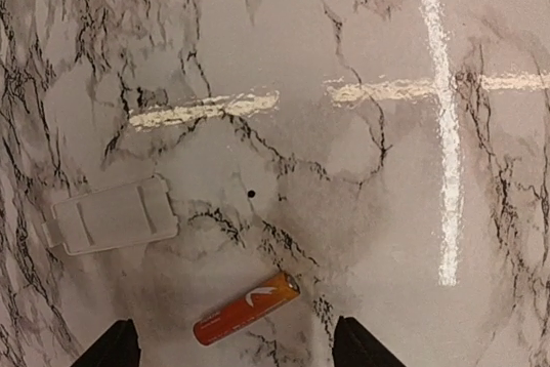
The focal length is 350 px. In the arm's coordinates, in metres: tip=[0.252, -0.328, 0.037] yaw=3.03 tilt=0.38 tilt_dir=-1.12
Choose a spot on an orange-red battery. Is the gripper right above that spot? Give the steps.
Orange-red battery: pixel (281, 289)
Going straight down, the gripper lands at: (248, 305)
Offset right in the picture: about 0.011 m
Offset up in the picture: about 0.006 m
Picture right, in the arm's axes = (cos(yaw), sin(yaw)) = (cos(3.03), sin(3.03)) = (-0.994, 0.111)
Picture up, in the arm's axes = (-sin(yaw), cos(yaw)) = (-0.111, -0.994)
Move = offset right * picture right + offset up * picture up = 0.011 * (-0.994, 0.111) + 0.006 * (-0.111, -0.994) = (-0.012, -0.005) m
New position = tip + move = (0.252, -0.328) + (-0.012, -0.005) = (0.240, -0.333) m
Length of the move = sqrt((-0.012)^2 + (-0.005)^2) = 0.013 m
Lined up (within 0.02 m)? 0.013 < 0.02, so yes
